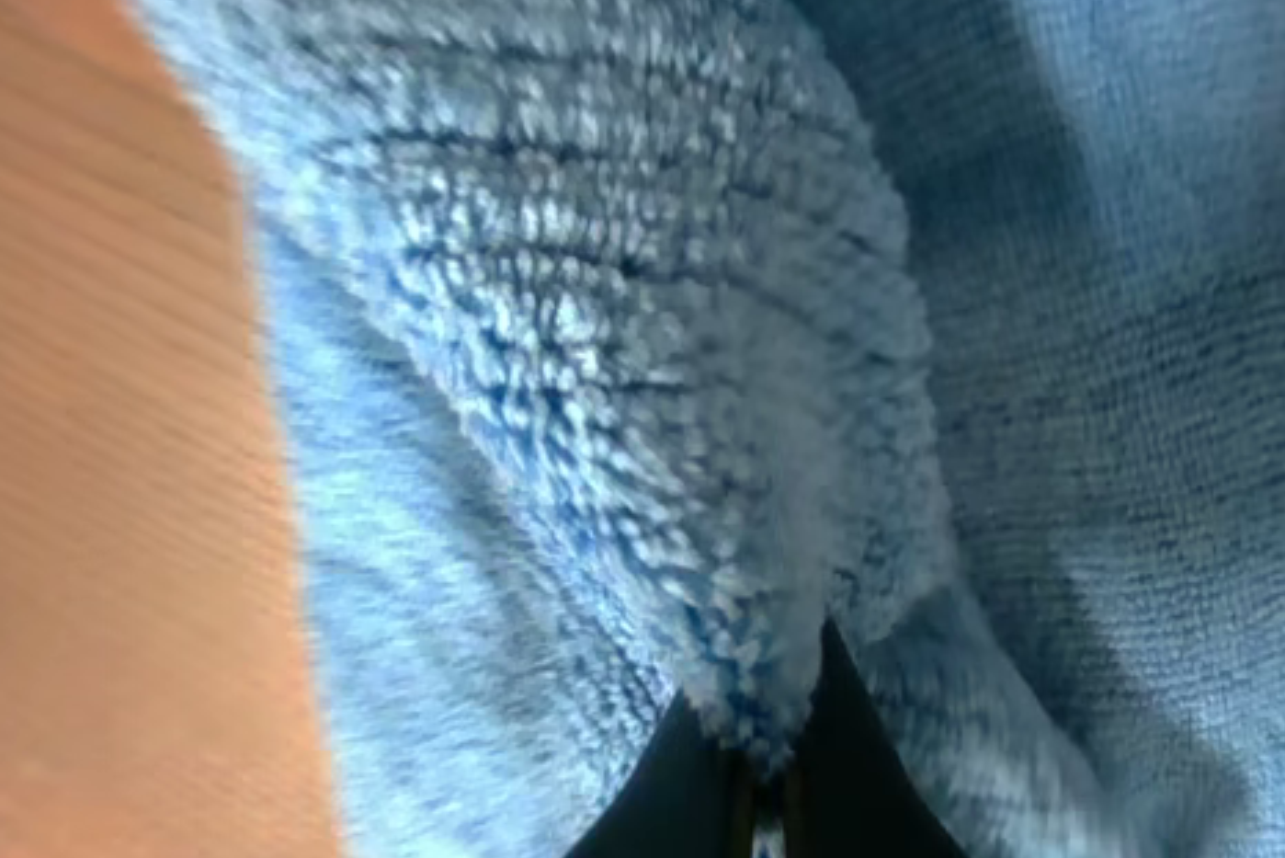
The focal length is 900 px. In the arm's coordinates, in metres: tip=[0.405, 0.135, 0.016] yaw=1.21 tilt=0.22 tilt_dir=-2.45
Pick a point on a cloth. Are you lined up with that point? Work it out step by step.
Cloth: at (897, 271)
Spot straight below the gripper: (802, 557)
Error right in the image ≈ 0.011 m
Error up in the image ≈ 0.042 m
Image right, in the arm's axes = (cos(yaw), sin(yaw)) = (cos(1.21), sin(1.21)) = (0.353, 0.936)
Image up, in the arm's axes = (-sin(yaw), cos(yaw)) = (-0.936, 0.353)
Move = error right × image right + error up × image up = 0.011 × (0.353, 0.936) + 0.042 × (-0.936, 0.353) = (-0.035, 0.025) m
New position = tip + move = (0.405, 0.135) + (-0.035, 0.025) = (0.370, 0.160) m
Distance to move = √((-0.035)² + 0.025²) = 0.043 m
Lined up (within 0.02 m)? 0.043 ≥ 0.02, so no
